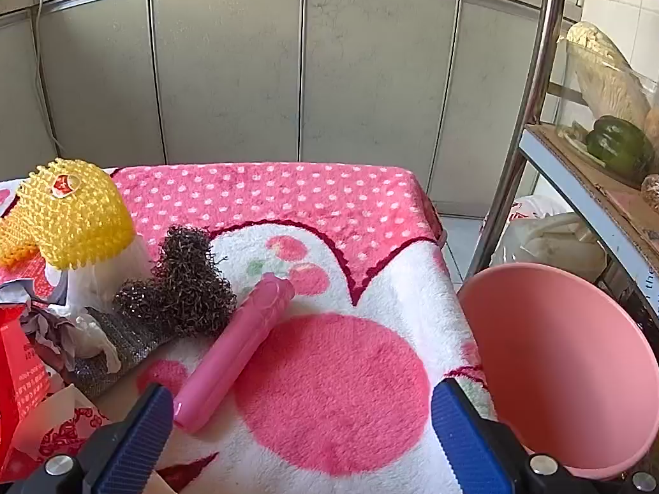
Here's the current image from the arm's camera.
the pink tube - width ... 2.1 cm
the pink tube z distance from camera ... 20.5 cm
